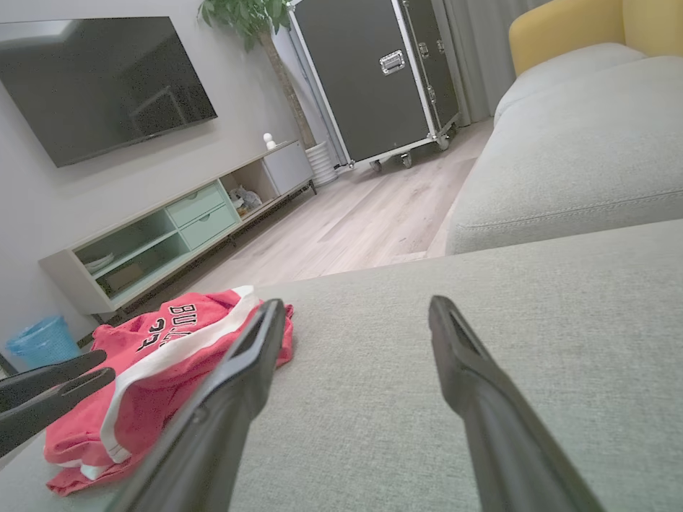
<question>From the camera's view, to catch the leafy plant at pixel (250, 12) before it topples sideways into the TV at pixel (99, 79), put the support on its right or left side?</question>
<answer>left</answer>
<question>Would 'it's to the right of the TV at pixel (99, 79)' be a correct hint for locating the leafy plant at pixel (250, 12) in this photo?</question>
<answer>yes</answer>
